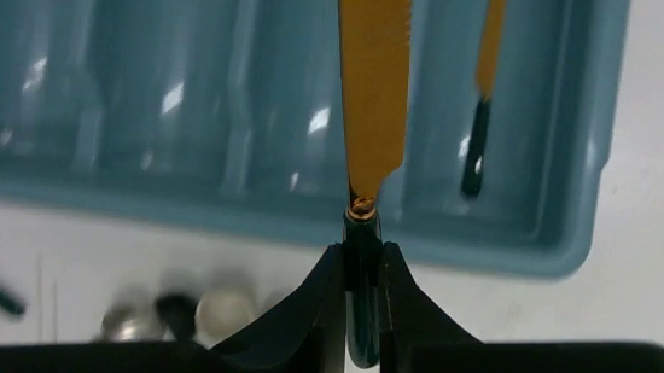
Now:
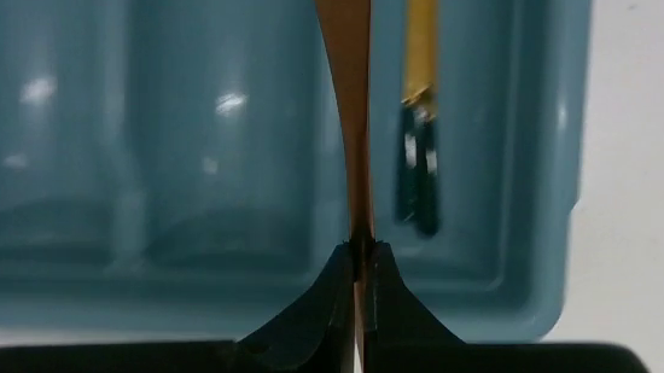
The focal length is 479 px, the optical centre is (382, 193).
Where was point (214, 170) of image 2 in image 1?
[304, 125]
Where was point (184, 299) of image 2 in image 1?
[277, 214]
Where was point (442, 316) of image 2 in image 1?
[486, 248]
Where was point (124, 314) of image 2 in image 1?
[233, 216]
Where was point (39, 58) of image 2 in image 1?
[180, 25]
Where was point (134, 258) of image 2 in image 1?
[239, 182]
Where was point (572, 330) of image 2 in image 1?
[598, 298]
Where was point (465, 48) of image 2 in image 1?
[522, 44]
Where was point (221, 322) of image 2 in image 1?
[307, 231]
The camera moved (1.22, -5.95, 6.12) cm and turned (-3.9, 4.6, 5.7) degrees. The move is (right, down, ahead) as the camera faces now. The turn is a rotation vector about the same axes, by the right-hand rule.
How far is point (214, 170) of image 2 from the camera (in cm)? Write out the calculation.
Same point in image 1: (304, 125)
Lens distortion: small
Without the rotation = (304, 125) rotated by (3.9, -4.6, -5.7) degrees = (255, 100)
Disparity in y = 100 - 170 = -70 px
Pixels from centre = 100 - 193 = -93 px
Depth = (focal length * move down - pixels from centre * move ahead) / disparity = (479 * (-5.95) - (-93) * 6.12) / (-70) = (-2850.05 - (-569.16)) / (-70) = -2280.89 / (-70) = 32.6 cm
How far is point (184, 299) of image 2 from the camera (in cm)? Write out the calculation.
Same point in image 1: (277, 214)
Lens distortion: small
Without the rotation = (277, 214) rotated by (3.9, -4.6, -5.7) degrees = (237, 194)
Disparity in y = 194 - 299 = -105 px
Pixels from centre = 194 - 193 = 1 px
Depth = (focal length * move down - pixels from centre * move ahead) / disparity = (479 * (-5.95) - 1 * 6.12) / (-105) = (-2850.05 - 6.12) / (-105) = -2856.17 / (-105) = 27.2 cm
